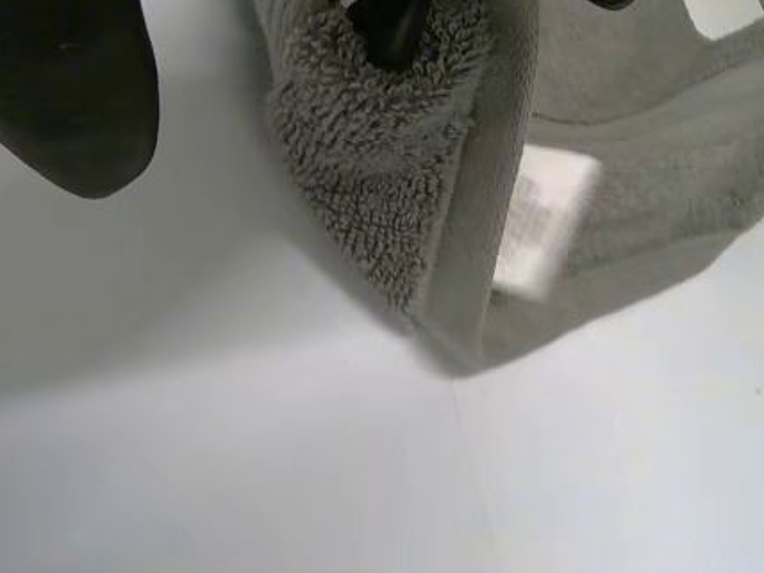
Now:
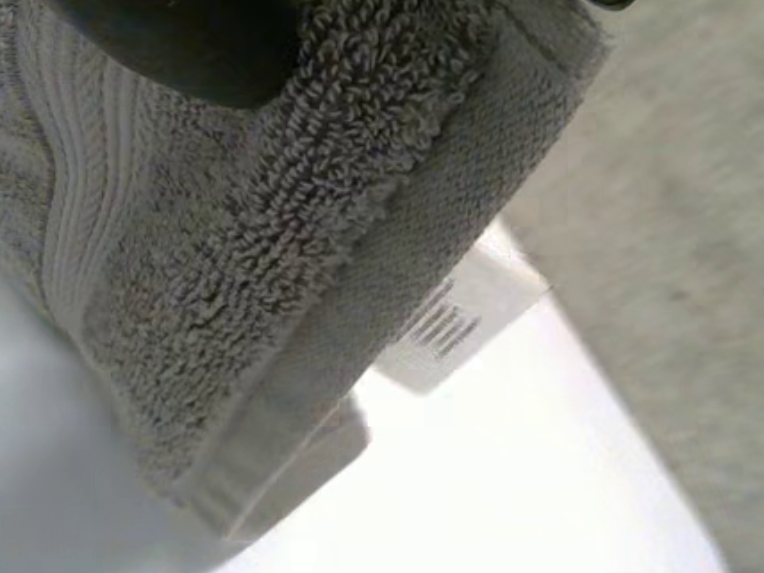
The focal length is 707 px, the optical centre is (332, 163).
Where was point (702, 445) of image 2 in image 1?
out of view
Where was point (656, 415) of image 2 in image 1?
out of view
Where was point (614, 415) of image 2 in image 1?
out of view
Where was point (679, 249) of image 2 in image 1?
out of view
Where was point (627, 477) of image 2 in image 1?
out of view
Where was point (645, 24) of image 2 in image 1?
out of view
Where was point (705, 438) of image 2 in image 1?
out of view
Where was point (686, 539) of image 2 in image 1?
out of view
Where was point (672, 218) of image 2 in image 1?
out of view
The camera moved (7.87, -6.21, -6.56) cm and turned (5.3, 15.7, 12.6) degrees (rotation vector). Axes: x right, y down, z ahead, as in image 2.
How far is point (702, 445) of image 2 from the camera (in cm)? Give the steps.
Same point in image 1: out of view, so can't triangulate
Depth ≈ 65.5 cm
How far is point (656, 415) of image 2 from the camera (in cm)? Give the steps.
Same point in image 1: out of view, so can't triangulate
Depth ≈ 67.6 cm
